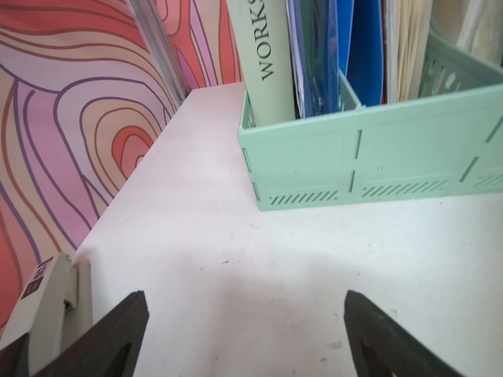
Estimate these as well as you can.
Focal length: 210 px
From where this photo was taken, how far away is the mint green file organizer at [459, 142]?
Options: 51cm | 33cm | 22cm | 14cm
Answer:
14cm
Left or right: where is the mint green file organizer at [459, 142] relative to the jaws?
Options: right | left
Answer:
right
Vertically, in the tool's frame, how far is it from the tool tip's line to the mint green file organizer at [459, 142]?
Options: down 5cm | up 5cm
Answer:
up 5cm
